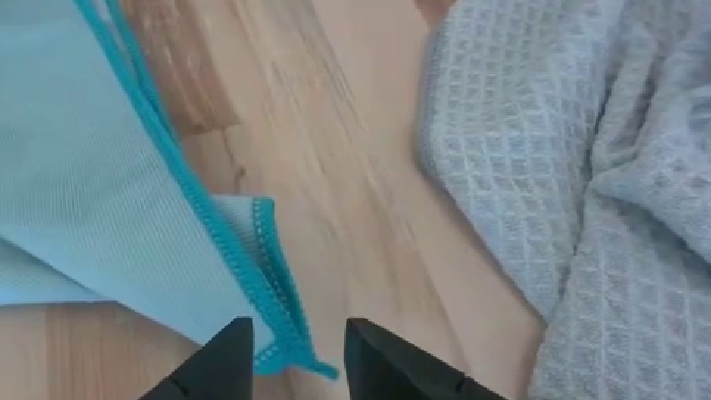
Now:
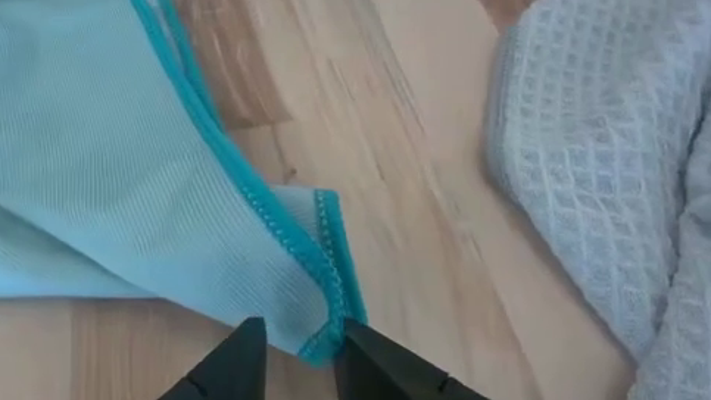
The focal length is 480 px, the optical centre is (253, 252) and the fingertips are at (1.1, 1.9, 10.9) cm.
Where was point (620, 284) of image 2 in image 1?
[531, 256]
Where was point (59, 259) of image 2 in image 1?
[28, 271]
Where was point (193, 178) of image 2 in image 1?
[148, 190]
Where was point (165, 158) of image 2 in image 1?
[123, 171]
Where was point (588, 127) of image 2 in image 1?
[503, 115]
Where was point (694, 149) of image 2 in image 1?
[598, 129]
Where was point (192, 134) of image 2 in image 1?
[147, 146]
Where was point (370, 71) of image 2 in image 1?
[311, 70]
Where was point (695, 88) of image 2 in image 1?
[596, 75]
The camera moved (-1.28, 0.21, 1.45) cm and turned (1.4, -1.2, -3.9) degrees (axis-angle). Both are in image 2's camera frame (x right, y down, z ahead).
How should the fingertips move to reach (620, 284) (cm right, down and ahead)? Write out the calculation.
Match in image 1: (531, 256)
Lens distortion: small
Without the rotation = (531, 256) rotated by (-1.4, 1.2, 3.9) degrees = (544, 287)
Shift in x = 544 − 620 = -76 px
Pixels from centre = 544 − 253 = 291 px
Depth = (focal length × move right − pixels from centre × move ahead) / shift = (480 × (-1.28) − 291 × 1.45) / (-76) = (-614.4 − 421.95) / (-76) = -1036.35 / (-76) = 13.6 cm
Right of the camera = (x − centre x) × depth / focal length = (620 − 253) × 13.6 / 480 = 10.4 cm
Down from the camera = (y − centre y) × depth / focal length = (284 − 252) × 13.6 / 480 = 0.9 cm
Offset = (right, down, depth) − fingertips = (10.4, 0.9, 13.6) − (1.1, 1.9, 10.9) = (9.3, -1.0, 2.7) cm
If I closed now, would that point be between the fingertips? no
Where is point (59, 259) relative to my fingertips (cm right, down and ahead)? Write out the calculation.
Match in image 1: (28, 271)
Lens distortion: small, but there's too little parallax to triangulate reliably
Depth by eye ≈ 14.7 cm
Right of the camera = (x − centre x) × depth / focal length = (59 − 253) × 14.7 / 480 = -5.9 cm
Down from the camera = (y − centre y) × depth / focal length = (259 − 252) × 14.7 / 480 = 0.2 cm
Offset = (right, down, depth) − fingertips = (-5.9, 0.2, 14.7) − (1.1, 1.9, 10.9) = (-7.0, -1.7, 3.8) cm
If I closed now, would that point be between the fingertips? no
